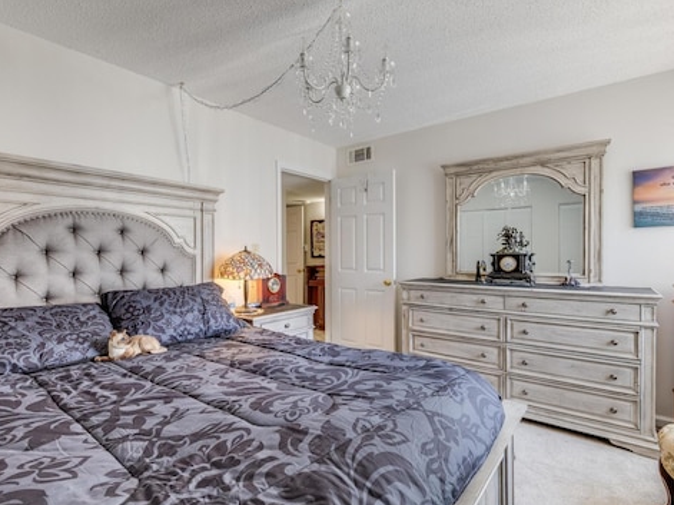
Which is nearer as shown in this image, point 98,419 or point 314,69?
point 98,419

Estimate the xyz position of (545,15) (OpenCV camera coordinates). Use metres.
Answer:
(1.10, -1.25, 2.01)

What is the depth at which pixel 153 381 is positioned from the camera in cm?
138

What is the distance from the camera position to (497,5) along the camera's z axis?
1920 millimetres

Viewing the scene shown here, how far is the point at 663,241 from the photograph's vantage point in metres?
2.68

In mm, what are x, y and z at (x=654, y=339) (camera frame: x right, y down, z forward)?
(1936, 532, 2324)

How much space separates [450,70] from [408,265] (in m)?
1.88

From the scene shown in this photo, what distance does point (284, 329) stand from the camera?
2926 millimetres

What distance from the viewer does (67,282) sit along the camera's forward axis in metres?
2.13

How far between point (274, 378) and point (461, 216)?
8.73 ft

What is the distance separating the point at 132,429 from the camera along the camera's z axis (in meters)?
0.98

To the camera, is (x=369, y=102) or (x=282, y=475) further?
(x=369, y=102)

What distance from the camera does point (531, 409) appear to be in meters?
2.70

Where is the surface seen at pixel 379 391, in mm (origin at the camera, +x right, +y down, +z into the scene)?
(139, 452, 1225)

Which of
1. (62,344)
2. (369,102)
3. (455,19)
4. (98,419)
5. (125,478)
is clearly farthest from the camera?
(369,102)

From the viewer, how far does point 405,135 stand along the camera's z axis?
12.8 feet

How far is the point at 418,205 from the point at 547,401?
6.64ft

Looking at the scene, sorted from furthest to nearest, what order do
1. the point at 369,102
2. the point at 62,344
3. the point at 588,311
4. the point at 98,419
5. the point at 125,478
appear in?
the point at 369,102 → the point at 588,311 → the point at 62,344 → the point at 98,419 → the point at 125,478

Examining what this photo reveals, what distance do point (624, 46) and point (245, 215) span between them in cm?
292

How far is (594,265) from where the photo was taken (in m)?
2.91

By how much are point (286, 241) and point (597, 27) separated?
17.4 feet

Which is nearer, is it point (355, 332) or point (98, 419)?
point (98, 419)

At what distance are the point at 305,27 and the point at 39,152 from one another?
1.70 meters
